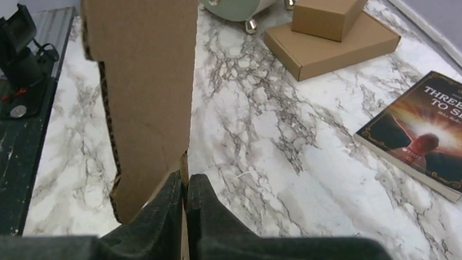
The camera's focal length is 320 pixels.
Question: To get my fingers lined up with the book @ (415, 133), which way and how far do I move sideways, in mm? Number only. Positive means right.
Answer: +312

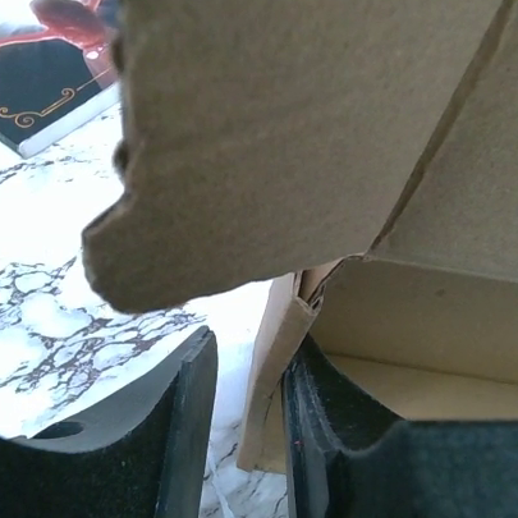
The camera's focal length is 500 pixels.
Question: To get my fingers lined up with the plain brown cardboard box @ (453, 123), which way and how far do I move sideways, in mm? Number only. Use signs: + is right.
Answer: +32

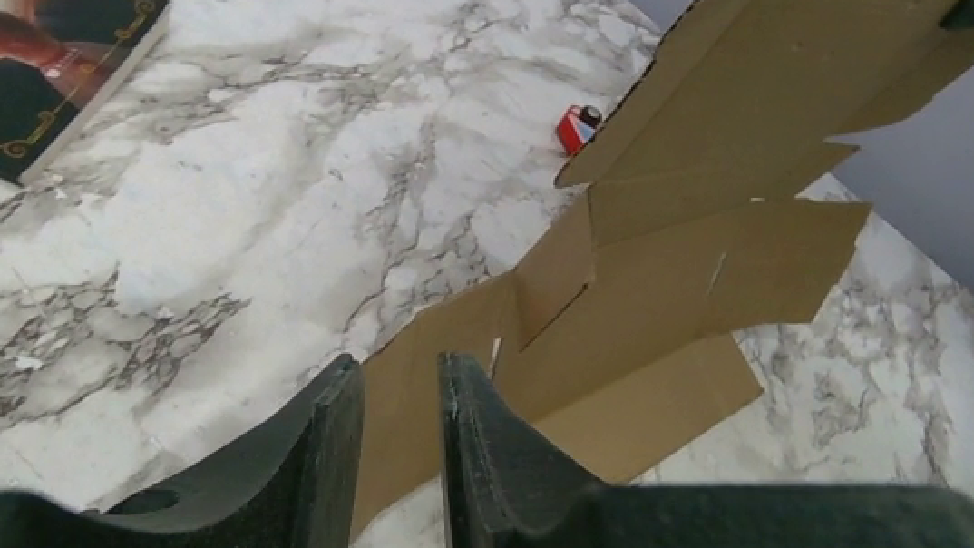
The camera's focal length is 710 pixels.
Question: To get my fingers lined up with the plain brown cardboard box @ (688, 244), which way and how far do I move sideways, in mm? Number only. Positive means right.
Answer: +120

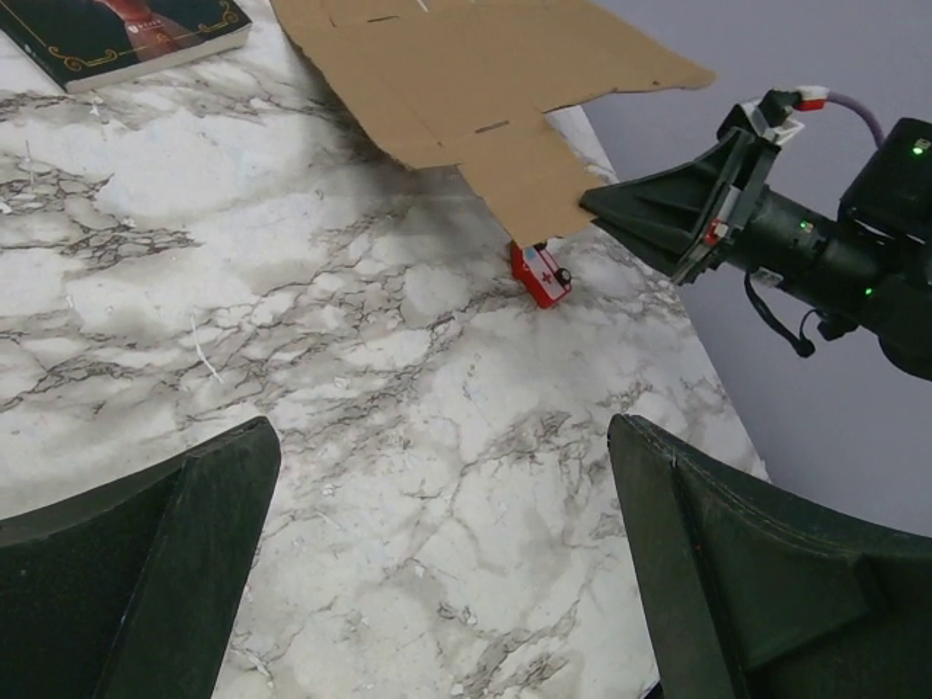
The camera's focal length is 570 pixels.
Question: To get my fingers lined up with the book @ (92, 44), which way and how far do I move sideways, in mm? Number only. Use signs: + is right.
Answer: -214

